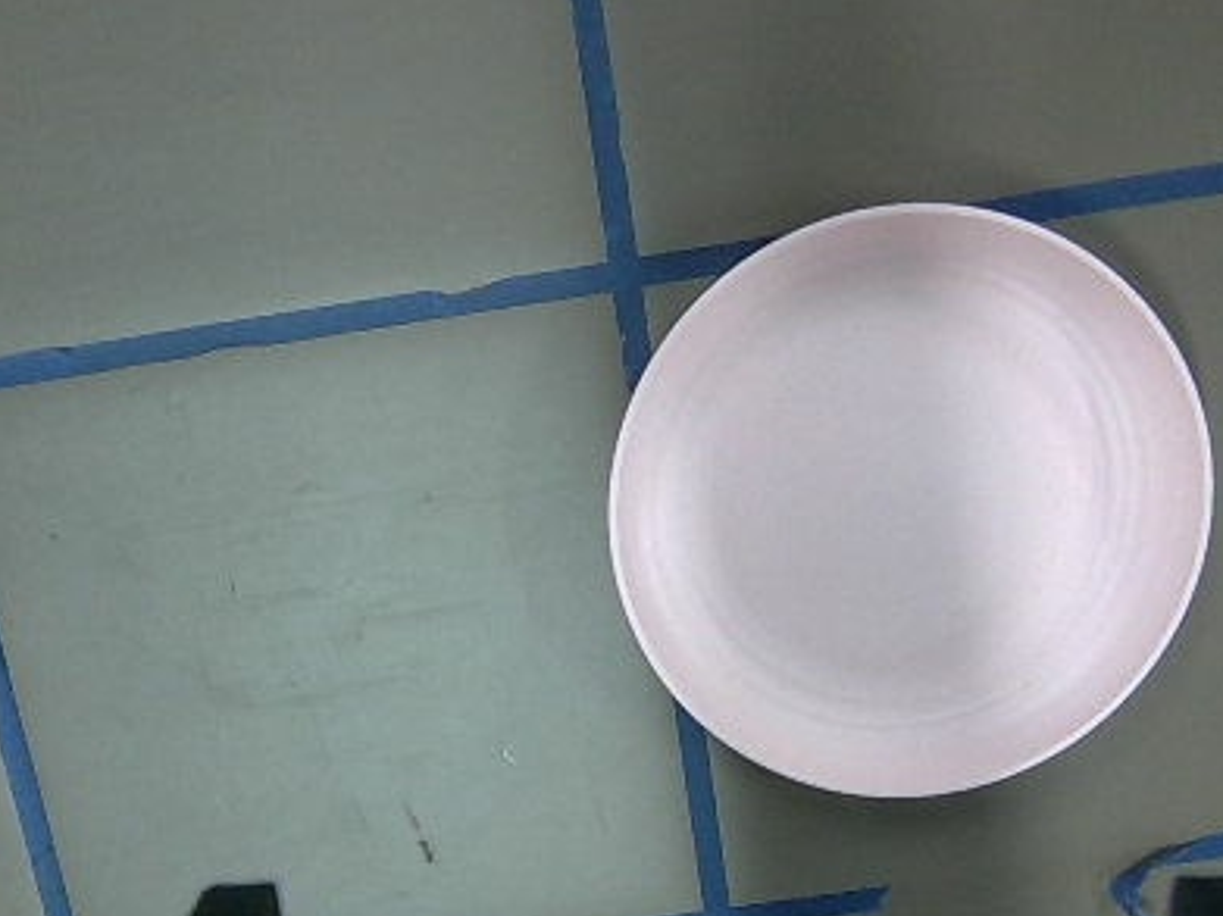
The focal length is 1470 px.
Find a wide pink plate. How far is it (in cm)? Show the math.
Pixel: (914, 454)
Edges: (611, 500), (1212, 500)
Size in the image = 1212 - 611 = 601 px
Actual size ~ 19.5 cm
Depth = focal length * actual size / size in the image = 1470 * 19.5 / 601 = 47.7 cm
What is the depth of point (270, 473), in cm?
49.6
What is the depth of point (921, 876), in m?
0.53
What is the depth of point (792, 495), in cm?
49.4
